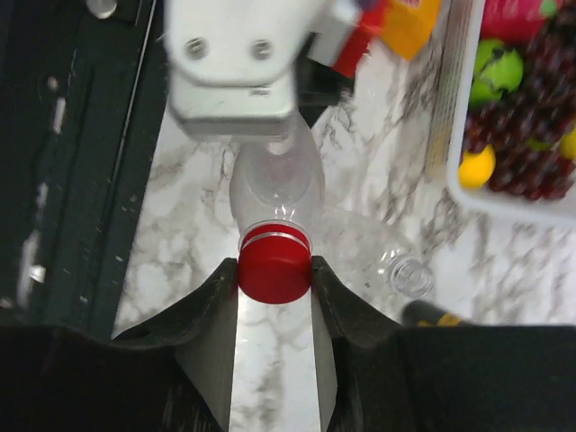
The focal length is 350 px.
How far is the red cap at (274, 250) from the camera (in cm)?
14.7
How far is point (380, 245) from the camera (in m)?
0.30
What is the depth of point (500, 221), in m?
0.51
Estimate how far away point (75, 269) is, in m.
0.40
